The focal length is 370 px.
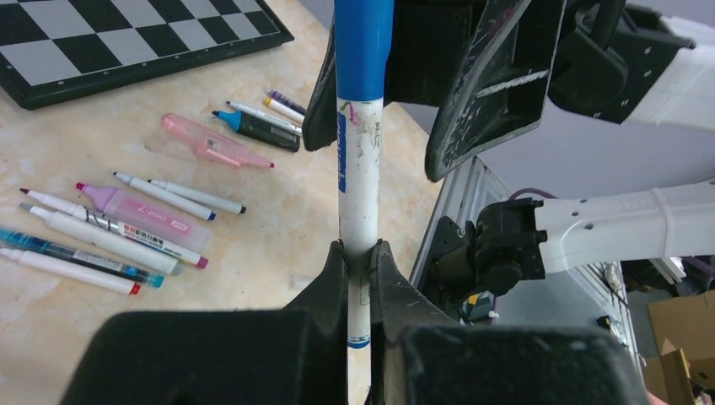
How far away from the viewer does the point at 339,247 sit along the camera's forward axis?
13.5 cm

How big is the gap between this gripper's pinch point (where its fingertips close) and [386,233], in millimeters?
319

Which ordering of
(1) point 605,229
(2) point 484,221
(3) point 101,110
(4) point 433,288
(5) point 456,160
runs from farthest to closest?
(4) point 433,288, (2) point 484,221, (1) point 605,229, (3) point 101,110, (5) point 456,160

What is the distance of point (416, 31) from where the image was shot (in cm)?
18.3

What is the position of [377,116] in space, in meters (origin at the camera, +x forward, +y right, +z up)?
(0.114, 0.004, 0.027)

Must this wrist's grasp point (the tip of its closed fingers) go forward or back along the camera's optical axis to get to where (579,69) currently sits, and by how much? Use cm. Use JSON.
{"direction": "forward", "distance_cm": 7.1}

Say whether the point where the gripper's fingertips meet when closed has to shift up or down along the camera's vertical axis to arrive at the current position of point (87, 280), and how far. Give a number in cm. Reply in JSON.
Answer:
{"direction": "down", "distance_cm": 3.5}

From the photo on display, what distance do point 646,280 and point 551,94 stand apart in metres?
1.432

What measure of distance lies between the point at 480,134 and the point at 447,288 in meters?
0.341

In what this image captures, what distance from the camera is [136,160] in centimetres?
31.2

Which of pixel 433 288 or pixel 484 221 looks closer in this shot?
pixel 484 221

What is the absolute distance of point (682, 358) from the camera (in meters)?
2.285

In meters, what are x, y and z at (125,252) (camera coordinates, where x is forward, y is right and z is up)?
(0.270, -0.178, -0.037)

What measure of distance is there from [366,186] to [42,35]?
1.087 feet

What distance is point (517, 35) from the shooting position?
0.154 m

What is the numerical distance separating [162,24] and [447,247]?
0.430 meters

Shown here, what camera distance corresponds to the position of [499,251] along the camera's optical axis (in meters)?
0.381

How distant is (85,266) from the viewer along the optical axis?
25.3 cm

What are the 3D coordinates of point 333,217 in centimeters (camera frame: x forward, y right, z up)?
(42.2, -3.5, -1.7)

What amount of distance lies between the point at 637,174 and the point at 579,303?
0.263 m

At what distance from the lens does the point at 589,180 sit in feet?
2.156

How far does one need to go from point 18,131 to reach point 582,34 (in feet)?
1.279

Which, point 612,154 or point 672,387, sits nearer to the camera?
point 612,154

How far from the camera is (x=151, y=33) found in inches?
13.87

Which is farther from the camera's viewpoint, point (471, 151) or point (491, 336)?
point (471, 151)

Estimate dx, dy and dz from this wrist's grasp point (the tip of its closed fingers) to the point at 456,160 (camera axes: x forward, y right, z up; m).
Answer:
(-0.013, 0.035, 0.035)

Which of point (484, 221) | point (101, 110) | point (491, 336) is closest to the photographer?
point (491, 336)
